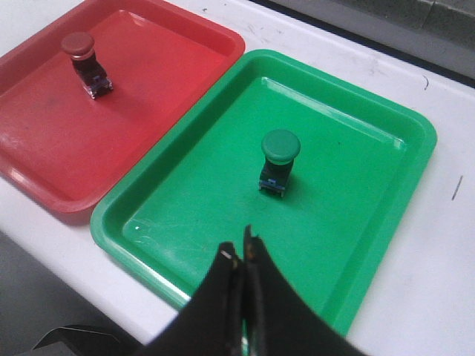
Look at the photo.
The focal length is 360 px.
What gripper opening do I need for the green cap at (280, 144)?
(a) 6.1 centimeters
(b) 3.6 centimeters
b
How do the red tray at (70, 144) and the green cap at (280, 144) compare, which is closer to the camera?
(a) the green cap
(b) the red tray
a
